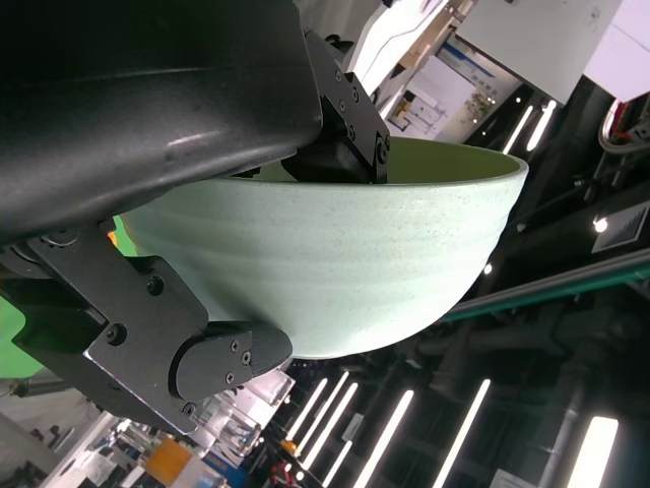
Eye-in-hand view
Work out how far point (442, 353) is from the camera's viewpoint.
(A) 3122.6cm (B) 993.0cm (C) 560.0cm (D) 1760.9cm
C

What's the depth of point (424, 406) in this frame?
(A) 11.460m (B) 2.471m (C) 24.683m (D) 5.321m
D

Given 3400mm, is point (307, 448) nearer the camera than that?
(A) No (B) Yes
A

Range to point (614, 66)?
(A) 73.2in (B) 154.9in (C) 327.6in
A

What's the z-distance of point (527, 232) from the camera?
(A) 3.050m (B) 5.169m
B

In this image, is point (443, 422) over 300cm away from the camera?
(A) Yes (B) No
A

